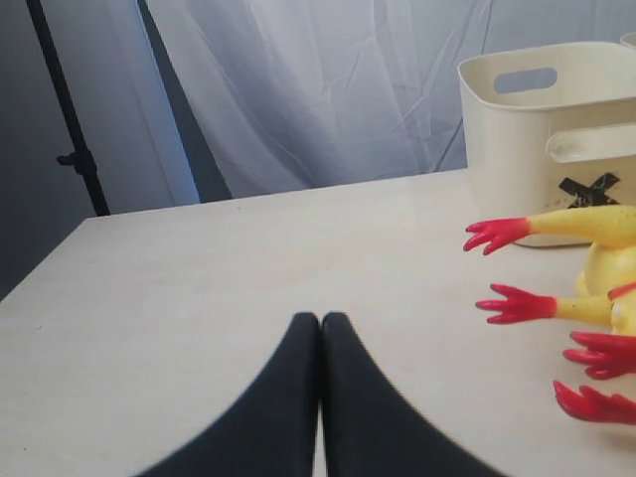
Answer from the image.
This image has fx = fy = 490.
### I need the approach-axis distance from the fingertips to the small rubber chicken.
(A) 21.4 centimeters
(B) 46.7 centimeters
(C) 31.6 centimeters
(A) 21.4 centimeters

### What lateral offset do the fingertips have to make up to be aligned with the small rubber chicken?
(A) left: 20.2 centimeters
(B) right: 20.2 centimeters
(B) right: 20.2 centimeters

